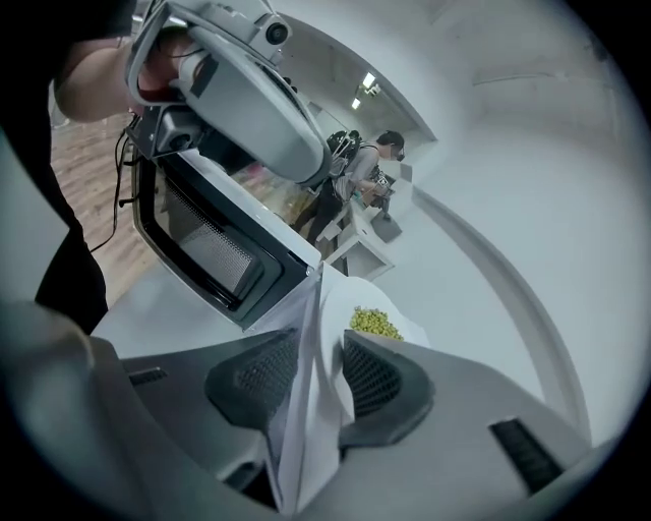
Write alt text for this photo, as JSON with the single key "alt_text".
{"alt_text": "Fisheye view from a gripper holding something thin and white near a pile of small green pieces, with a microwave to the left and a person wearing a dark cap in the background."}

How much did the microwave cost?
I can't tell the microwave's price from this photo.

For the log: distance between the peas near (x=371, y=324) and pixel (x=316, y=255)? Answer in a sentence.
It comes to 3.8 inches.

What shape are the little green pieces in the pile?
Small and roundish

